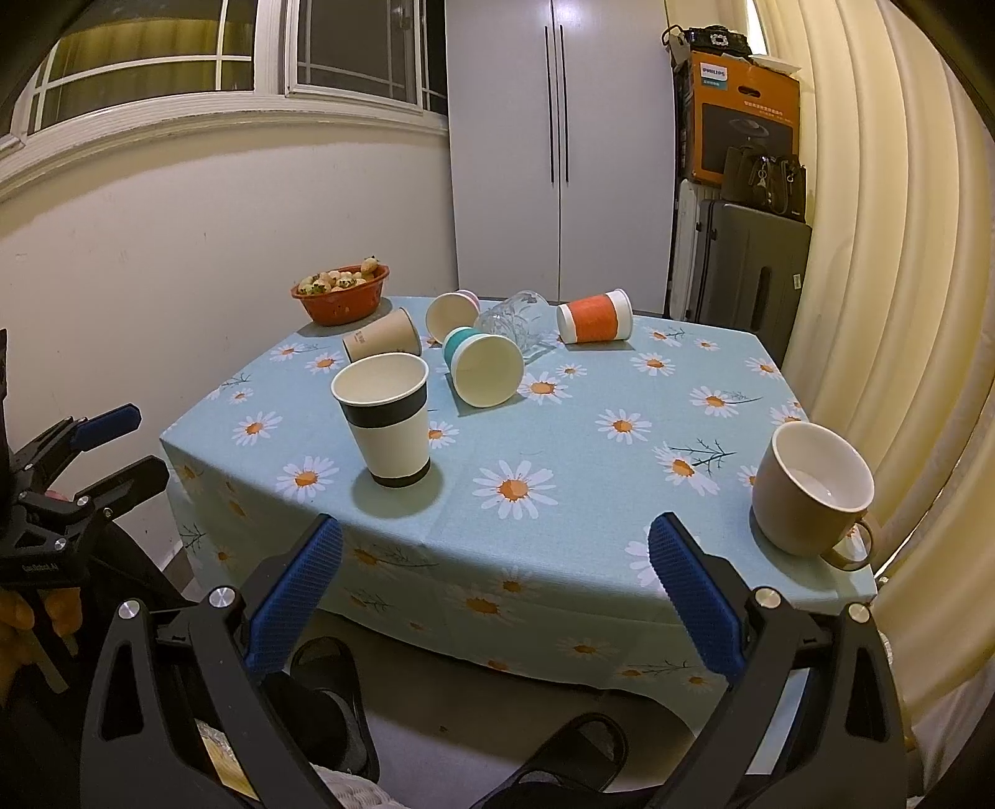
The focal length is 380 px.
- To crop this photo so the orange-sleeved cup @ (599, 318) is cut out but the black-and-white cup @ (374, 419) stays in, which side should be trimmed: right or left?
- Right
- If I tell you to grab whichever is farther left in the image, which do you take, the orange-sleeved cup @ (599, 318) or the black-and-white cup @ (374, 419)?
- The black-and-white cup
- A gripper starting at the camera moves straight at a fixed speed. Which of the orange-sleeved cup @ (599, 318) or the black-and-white cup @ (374, 419) takes more time to reach?
- The orange-sleeved cup
